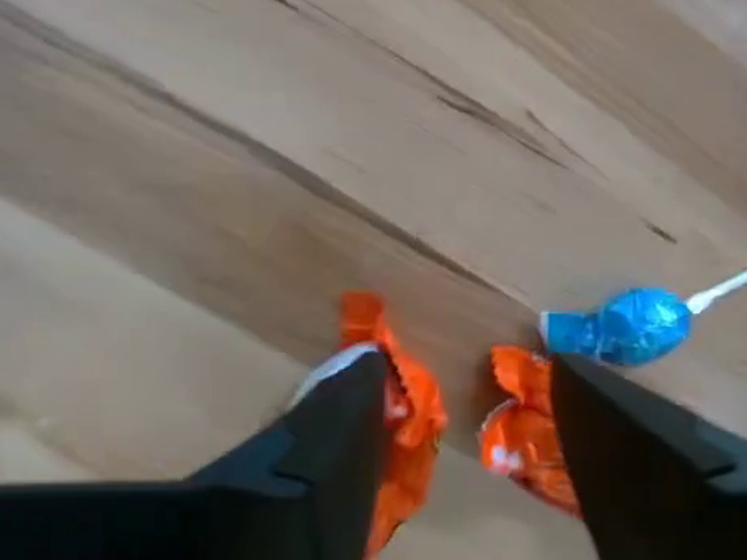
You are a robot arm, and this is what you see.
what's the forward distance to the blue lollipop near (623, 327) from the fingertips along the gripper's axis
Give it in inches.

1.1 inches

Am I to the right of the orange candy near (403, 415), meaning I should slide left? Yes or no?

yes

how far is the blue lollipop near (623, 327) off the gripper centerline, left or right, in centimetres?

4.0 centimetres to the right

